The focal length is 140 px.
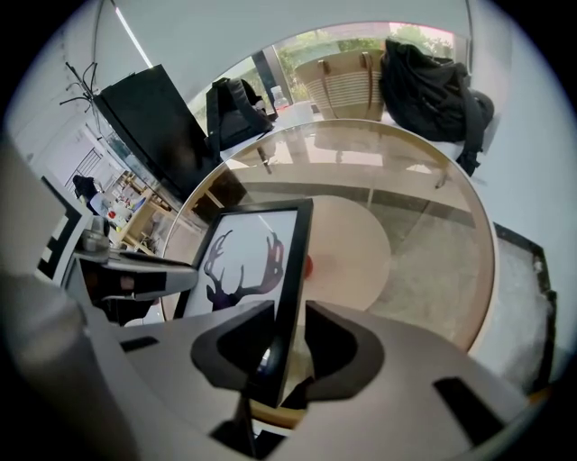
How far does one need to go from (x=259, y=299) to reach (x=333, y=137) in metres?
0.43

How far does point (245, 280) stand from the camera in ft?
0.42

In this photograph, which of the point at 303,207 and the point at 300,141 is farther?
the point at 300,141

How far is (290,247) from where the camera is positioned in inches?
5.03

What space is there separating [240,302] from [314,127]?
454 millimetres

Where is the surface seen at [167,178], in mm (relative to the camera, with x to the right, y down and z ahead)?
(-596, -256, 509)

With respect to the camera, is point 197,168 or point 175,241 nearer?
point 175,241

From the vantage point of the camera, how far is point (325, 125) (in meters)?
0.33

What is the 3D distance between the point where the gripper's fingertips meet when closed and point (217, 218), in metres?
0.13

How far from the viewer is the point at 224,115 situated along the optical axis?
561mm

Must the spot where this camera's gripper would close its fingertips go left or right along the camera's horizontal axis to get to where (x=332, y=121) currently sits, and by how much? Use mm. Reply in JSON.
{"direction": "right", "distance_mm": 127}

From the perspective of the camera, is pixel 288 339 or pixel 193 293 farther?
pixel 193 293

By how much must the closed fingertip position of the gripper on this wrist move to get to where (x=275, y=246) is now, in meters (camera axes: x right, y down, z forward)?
(-0.007, -0.038, 0.026)

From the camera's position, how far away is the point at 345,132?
1.031ft

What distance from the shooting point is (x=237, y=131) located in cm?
57.6

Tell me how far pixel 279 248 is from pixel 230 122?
780mm

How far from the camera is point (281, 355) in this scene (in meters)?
0.09

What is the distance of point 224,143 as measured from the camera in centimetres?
61.7

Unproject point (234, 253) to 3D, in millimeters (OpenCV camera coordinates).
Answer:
(-59, 24, 141)

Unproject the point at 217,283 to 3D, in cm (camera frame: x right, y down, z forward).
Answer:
(-7.8, 5.7, 13.3)

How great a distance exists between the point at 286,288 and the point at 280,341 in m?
0.05

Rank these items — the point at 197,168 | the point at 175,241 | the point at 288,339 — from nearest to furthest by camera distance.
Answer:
the point at 288,339, the point at 175,241, the point at 197,168

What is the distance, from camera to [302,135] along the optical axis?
366mm

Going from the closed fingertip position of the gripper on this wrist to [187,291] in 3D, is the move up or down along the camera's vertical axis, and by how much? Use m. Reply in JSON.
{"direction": "down", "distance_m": 0.020}

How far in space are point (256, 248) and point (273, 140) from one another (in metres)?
0.39

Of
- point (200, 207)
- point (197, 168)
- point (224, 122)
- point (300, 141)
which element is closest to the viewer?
point (200, 207)

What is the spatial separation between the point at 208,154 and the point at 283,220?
0.84 meters
